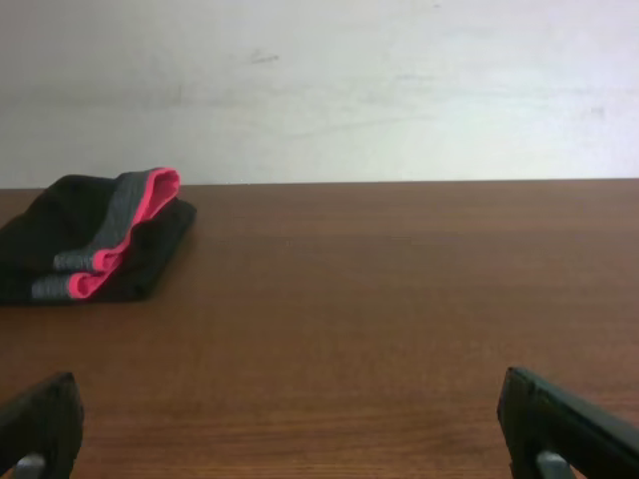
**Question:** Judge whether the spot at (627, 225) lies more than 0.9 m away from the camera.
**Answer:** nope

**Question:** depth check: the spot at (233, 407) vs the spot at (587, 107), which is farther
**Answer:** spot at (587, 107)

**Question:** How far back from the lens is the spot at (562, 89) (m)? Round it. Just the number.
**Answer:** 0.59

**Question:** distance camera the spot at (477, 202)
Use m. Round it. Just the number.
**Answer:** 0.58

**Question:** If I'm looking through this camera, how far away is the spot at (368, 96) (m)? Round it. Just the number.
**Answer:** 0.58

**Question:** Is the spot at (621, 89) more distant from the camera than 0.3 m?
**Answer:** yep

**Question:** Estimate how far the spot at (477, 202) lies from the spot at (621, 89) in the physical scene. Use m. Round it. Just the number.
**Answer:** 0.24

